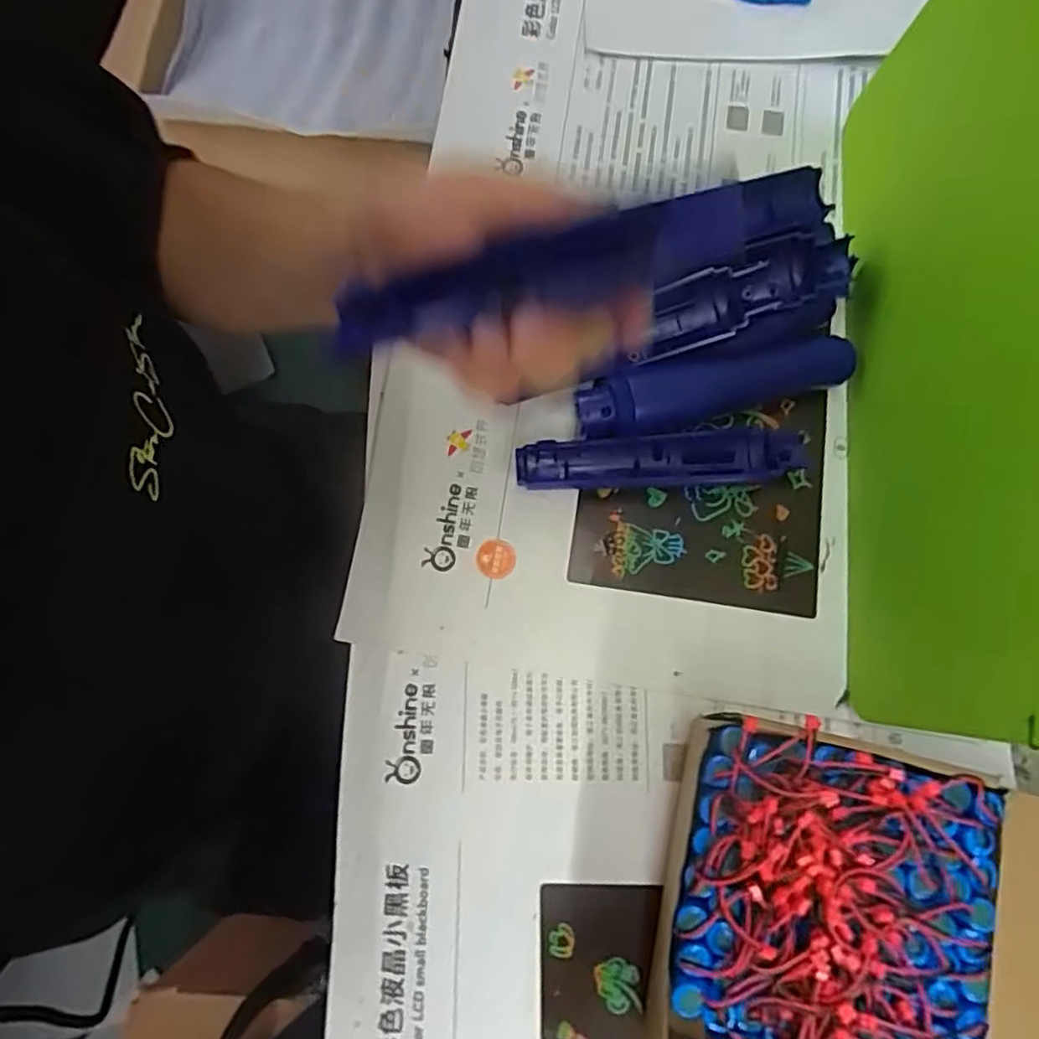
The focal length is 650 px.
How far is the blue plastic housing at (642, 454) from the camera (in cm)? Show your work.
Edges: (515, 467), (807, 452)
Physical span ≈ 17.3 cm
Apparent span = sqrt((807 - 515)^2 + (467 - 452)^2) = 292 px
Depth = focal length * physical span / apparent span = 650 * 17.3 / 292 = 38.5 cm
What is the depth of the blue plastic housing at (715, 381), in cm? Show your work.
Edges: (575, 413), (856, 365)
Physical span ≈ 16.9 cm
Apparent span = sqrt((856 - 575)^2 + (413 - 365)^2) = 285 px
Depth = focal length * physical span / apparent span = 650 * 16.9 / 285 = 38.5 cm
